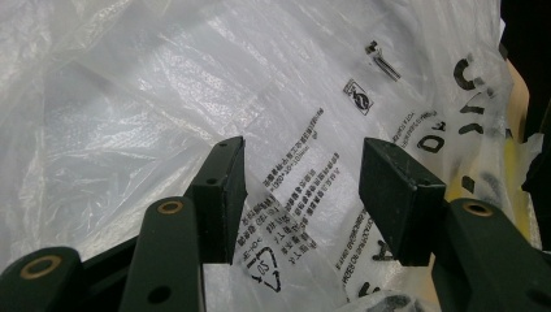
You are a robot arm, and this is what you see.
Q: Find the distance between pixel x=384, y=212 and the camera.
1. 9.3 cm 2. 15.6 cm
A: 1.
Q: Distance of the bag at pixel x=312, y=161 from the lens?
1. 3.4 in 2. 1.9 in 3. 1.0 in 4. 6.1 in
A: 4.
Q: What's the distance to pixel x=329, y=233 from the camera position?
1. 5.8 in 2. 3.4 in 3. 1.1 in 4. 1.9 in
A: 1.
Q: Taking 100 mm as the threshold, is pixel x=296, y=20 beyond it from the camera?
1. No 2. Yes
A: 2.
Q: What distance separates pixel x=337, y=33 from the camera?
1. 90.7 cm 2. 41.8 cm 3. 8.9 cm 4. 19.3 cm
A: 4.
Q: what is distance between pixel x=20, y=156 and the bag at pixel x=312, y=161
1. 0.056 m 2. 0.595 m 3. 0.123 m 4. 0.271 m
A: 3.
